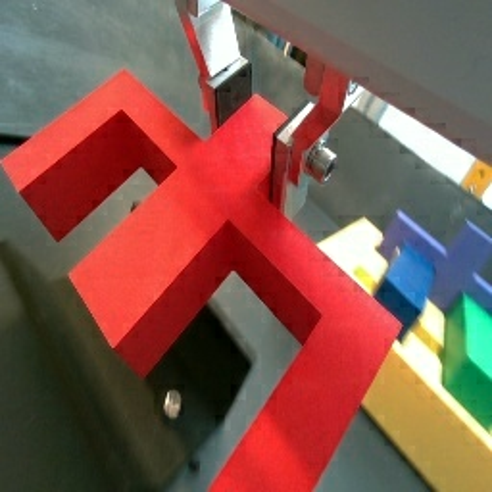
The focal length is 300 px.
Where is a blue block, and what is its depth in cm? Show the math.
Pixel: (406, 287)
Opposite edges: (382, 281), (423, 302)
Size in pixels = sqrt((423 - 382)^2 + (302 - 281)^2) = 46 px
True size ≈ 3.8 cm
Distance from the camera = focal length * true size / size in pixels = 300 * 3.8 / 46 = 24.8 cm
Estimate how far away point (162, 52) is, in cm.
42.3
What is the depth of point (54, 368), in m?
0.166
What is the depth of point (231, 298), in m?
0.277
